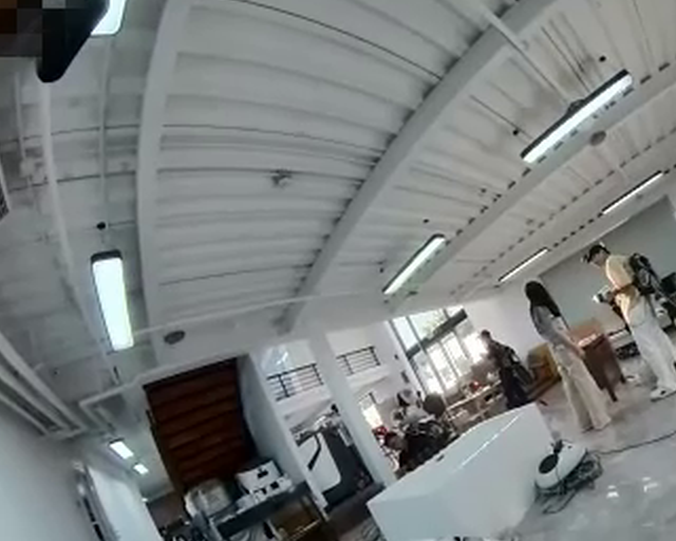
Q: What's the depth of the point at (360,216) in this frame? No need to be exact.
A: 10 feet
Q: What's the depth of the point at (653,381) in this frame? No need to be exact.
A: 7 feet
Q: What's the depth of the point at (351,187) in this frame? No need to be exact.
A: 10 feet
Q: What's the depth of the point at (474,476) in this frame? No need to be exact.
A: 5 feet
